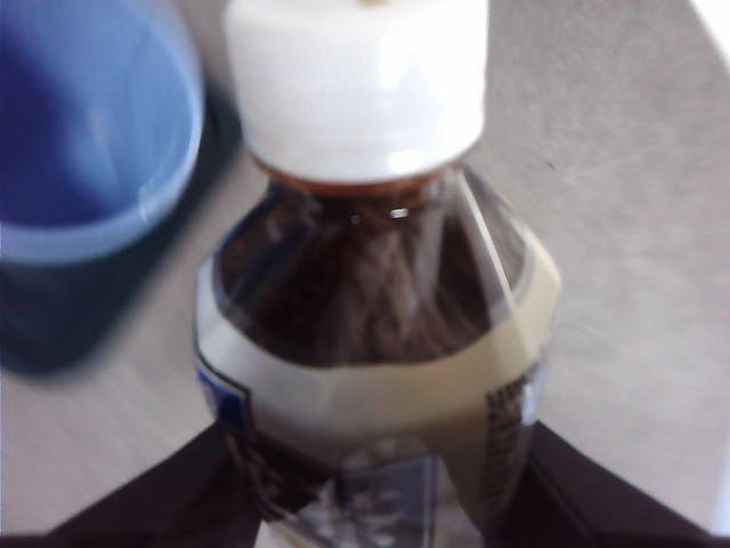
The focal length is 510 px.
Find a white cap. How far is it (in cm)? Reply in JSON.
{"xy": [361, 90], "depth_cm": 10.5}
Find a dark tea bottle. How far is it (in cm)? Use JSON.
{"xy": [376, 305], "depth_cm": 7.5}
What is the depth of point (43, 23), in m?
0.166
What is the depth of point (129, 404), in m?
0.247
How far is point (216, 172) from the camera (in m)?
0.267
